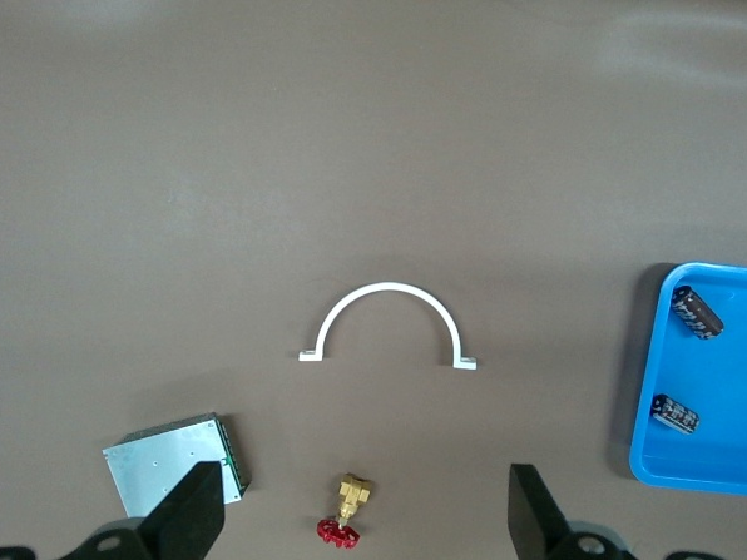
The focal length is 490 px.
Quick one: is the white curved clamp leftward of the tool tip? yep
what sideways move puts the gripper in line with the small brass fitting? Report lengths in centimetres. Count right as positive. -3.8
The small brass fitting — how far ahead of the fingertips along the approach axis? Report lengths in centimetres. 38.4
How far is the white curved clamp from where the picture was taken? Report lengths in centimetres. 53.6
